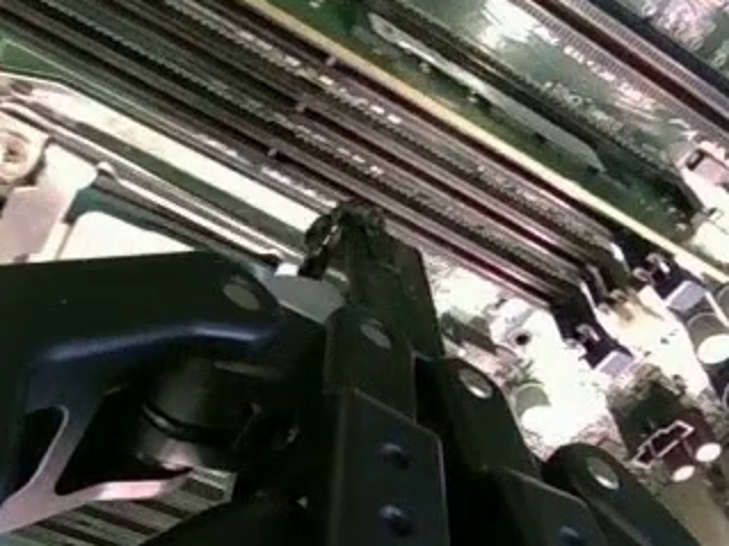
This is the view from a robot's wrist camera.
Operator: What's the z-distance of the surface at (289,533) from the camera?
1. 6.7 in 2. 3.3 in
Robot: 2
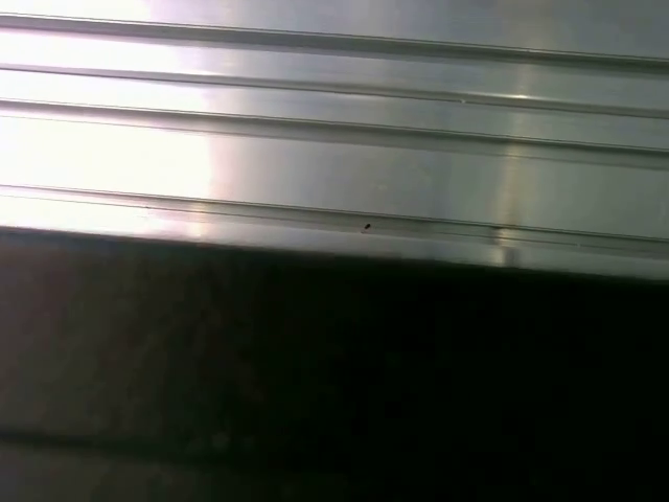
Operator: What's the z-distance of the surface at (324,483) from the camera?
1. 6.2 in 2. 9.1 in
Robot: 1
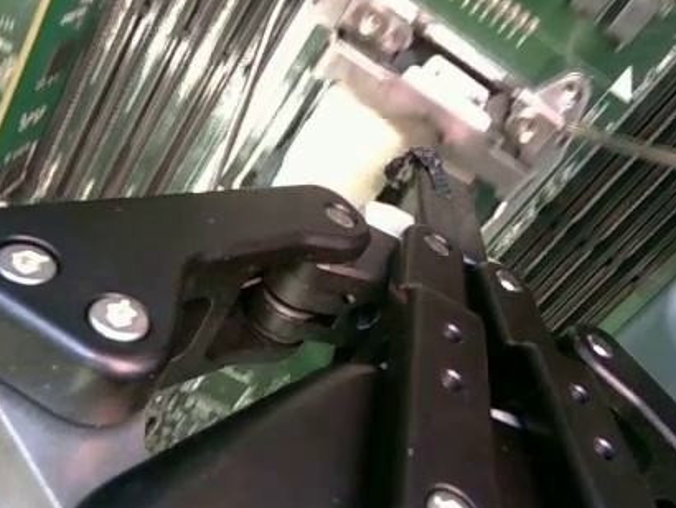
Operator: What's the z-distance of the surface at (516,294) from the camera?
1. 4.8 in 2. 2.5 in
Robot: 1
